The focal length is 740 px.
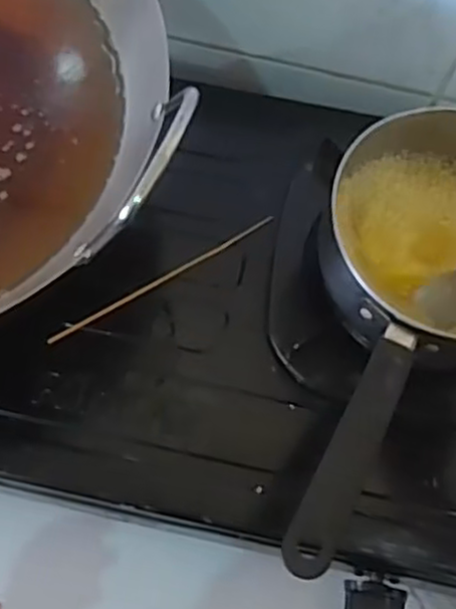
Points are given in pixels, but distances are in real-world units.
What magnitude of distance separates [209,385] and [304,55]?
0.997 feet

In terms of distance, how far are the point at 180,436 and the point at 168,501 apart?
4.4cm

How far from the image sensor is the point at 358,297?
46.8 centimetres

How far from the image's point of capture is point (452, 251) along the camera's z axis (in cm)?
52.9

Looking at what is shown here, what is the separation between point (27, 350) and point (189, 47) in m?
0.315

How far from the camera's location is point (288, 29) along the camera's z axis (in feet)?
2.018

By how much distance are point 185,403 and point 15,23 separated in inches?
11.95

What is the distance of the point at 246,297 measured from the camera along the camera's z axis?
0.556 metres

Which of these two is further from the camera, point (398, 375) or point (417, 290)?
point (417, 290)

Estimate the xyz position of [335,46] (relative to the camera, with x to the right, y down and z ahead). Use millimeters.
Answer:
(88, -216, 623)

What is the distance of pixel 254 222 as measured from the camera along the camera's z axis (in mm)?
577

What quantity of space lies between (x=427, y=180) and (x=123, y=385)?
0.865 ft

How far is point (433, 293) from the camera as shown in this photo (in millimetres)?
521

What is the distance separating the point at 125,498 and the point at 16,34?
1.125 feet

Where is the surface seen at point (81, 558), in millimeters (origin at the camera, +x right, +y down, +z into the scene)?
(-111, 190, 554)

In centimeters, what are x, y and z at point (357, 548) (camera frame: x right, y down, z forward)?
(8.2, 15.7, 49.6)

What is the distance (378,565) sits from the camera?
50.2cm

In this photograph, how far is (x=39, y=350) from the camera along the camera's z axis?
518mm

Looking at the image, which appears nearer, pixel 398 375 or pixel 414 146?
pixel 398 375

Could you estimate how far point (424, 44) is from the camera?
1.982 ft
